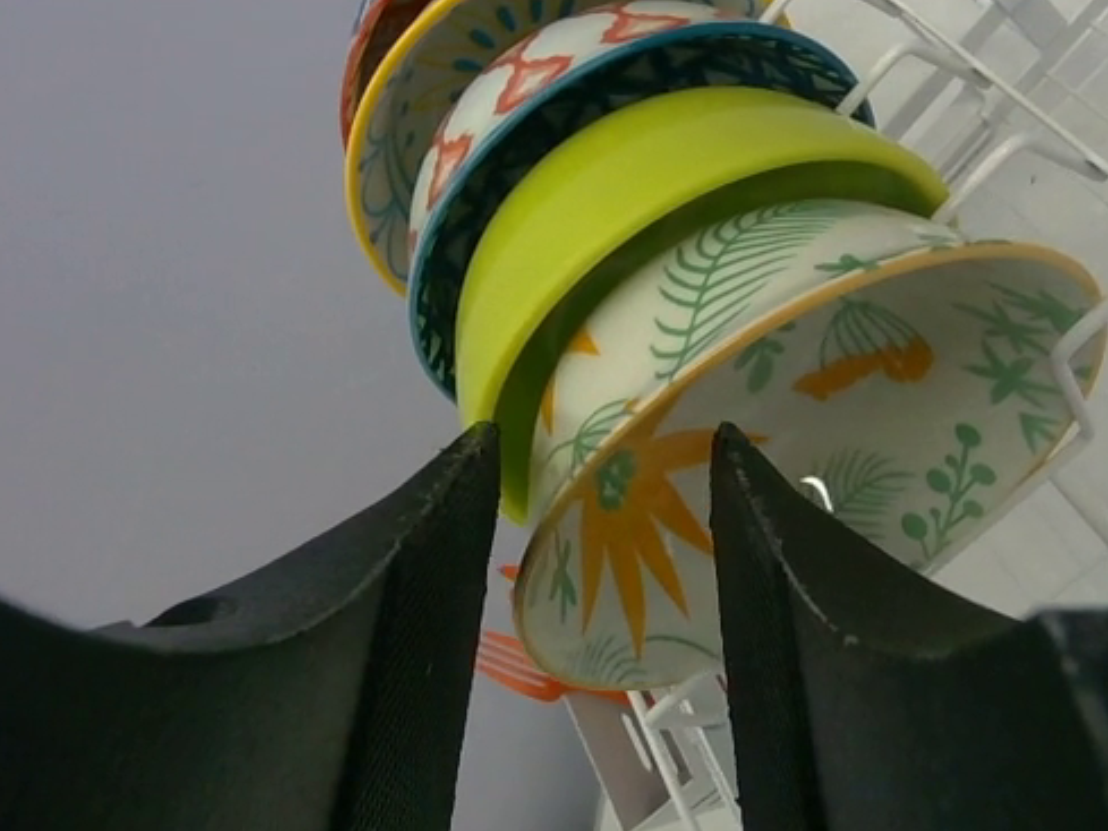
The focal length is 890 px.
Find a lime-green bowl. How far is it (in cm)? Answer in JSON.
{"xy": [685, 159], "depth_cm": 14.4}
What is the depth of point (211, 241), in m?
0.415
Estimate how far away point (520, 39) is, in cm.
19.6
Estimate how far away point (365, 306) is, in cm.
47.1
